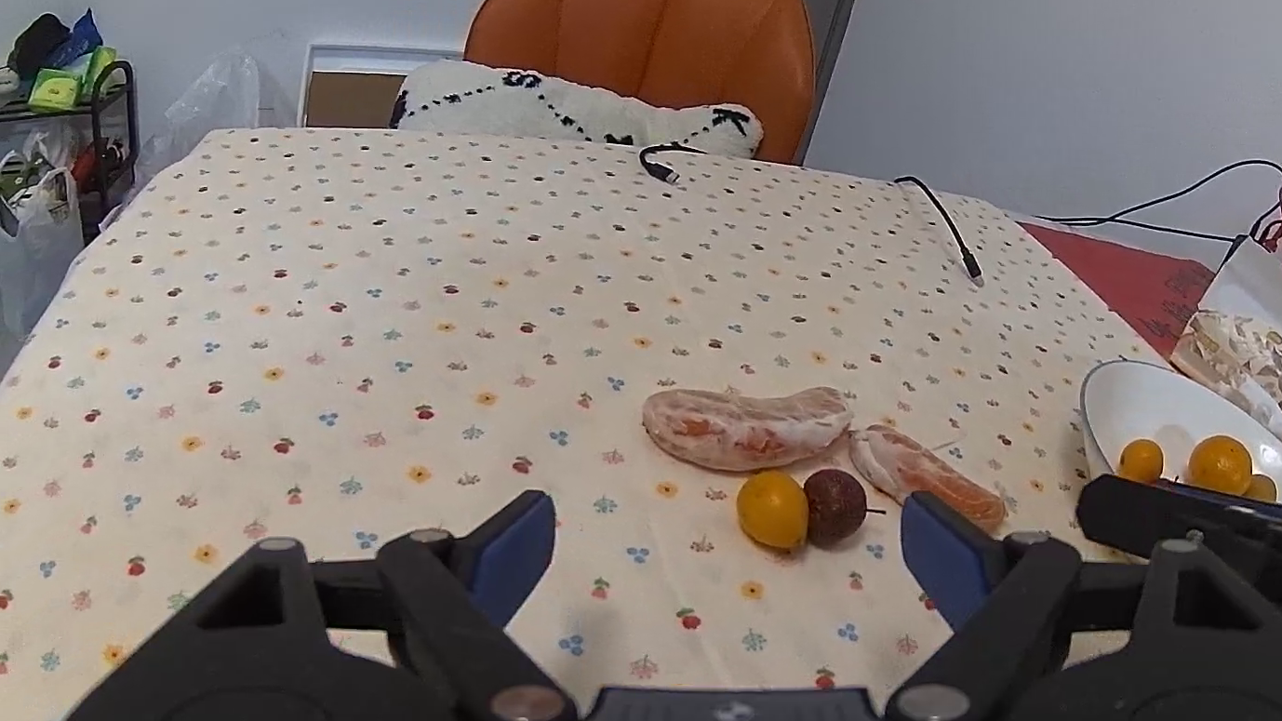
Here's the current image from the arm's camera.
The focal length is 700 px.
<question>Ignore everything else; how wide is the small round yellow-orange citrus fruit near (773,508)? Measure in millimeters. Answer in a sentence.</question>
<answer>The width of the small round yellow-orange citrus fruit near (773,508) is 24mm.</answer>
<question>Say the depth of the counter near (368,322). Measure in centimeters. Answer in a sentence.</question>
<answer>Along the camera's viewing axis, the counter near (368,322) is 27.3cm out.</answer>
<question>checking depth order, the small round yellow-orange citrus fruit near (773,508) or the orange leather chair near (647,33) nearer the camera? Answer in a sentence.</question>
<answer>Between the orange leather chair near (647,33) and the small round yellow-orange citrus fruit near (773,508), the nearer to the camera turns out to be the small round yellow-orange citrus fruit.</answer>
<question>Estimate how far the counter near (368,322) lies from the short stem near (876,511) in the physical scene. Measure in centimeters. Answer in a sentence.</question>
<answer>The Euclidean distance from the short stem near (876,511) to the counter near (368,322) measures 22.6cm.</answer>
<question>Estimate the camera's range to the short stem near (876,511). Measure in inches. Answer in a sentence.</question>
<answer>Seen from the camera, the short stem near (876,511) lies at a depth of 10.1in.</answer>
